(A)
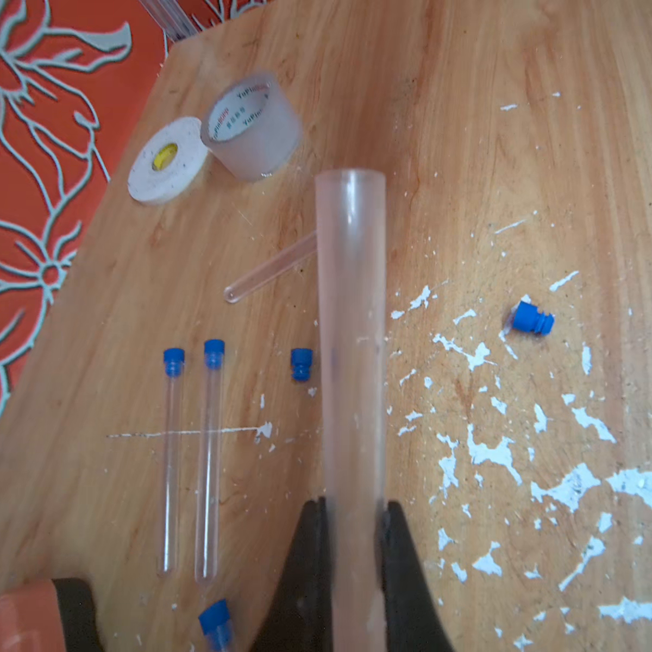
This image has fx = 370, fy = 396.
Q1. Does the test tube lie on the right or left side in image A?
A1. Left

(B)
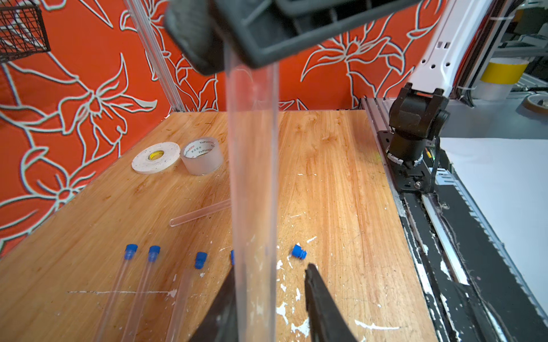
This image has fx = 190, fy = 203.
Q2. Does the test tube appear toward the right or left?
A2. Left

